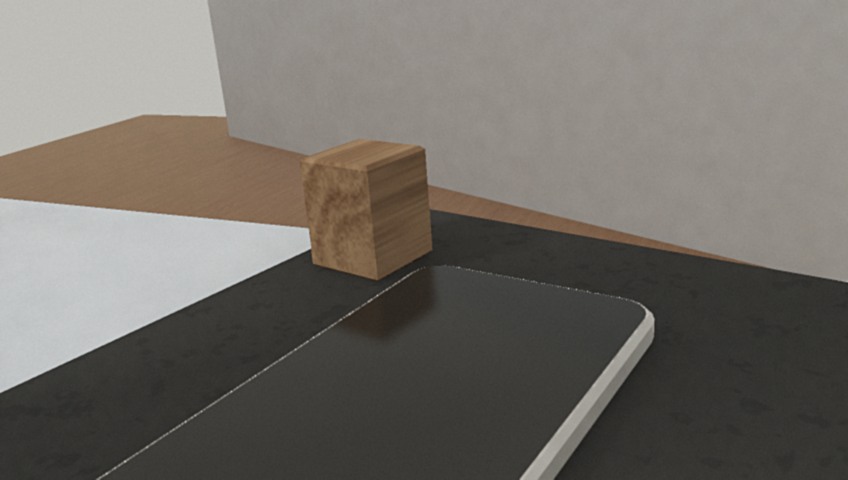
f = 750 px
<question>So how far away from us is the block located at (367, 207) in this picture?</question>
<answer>23.9 cm.</answer>
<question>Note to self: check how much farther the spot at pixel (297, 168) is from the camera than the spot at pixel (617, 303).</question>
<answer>388.7 cm.</answer>
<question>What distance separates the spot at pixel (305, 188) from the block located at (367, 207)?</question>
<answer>2.8 cm.</answer>
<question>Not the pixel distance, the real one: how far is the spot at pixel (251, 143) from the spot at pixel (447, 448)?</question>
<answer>476.5 cm.</answer>
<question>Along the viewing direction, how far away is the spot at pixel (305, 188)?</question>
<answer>25.4 cm.</answer>
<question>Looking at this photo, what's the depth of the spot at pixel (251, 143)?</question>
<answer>474.3 cm.</answer>
